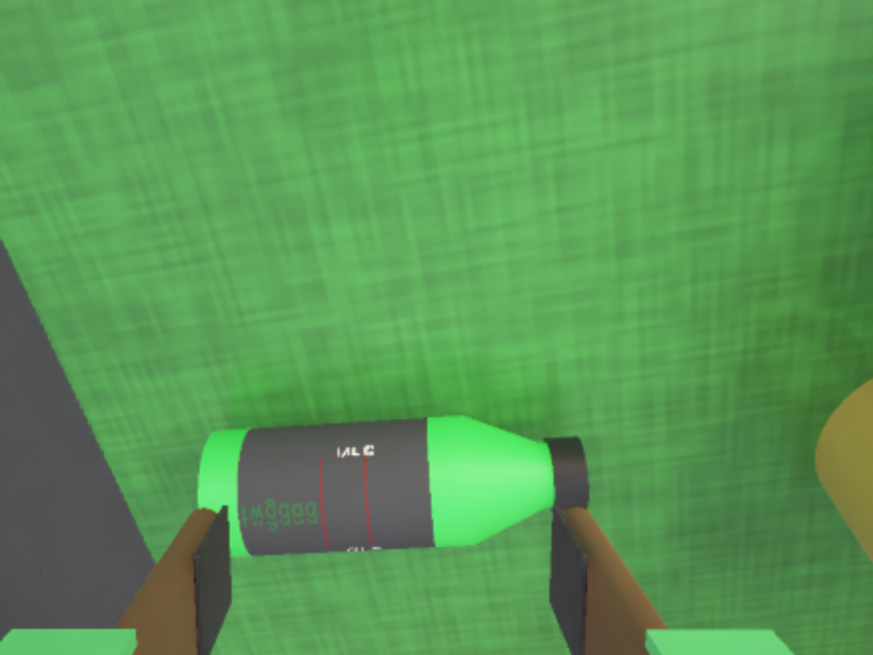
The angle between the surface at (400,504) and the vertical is 67°.
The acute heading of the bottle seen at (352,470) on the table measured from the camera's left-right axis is 3°.
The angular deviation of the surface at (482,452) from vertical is 22°.
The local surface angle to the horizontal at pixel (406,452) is 67°.
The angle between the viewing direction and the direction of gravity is 28°.
